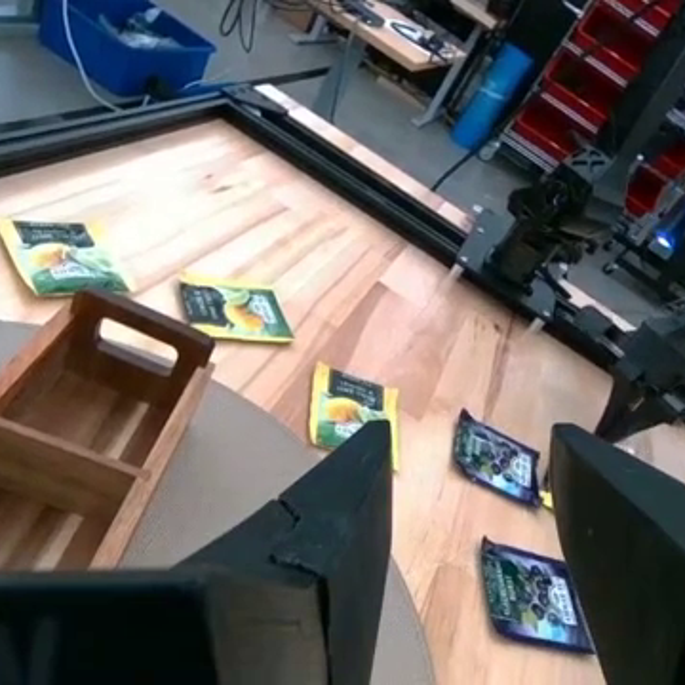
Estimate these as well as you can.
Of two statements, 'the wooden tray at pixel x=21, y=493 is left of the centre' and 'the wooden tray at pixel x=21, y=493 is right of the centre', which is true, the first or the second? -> the first
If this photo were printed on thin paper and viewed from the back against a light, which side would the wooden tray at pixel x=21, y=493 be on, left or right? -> right
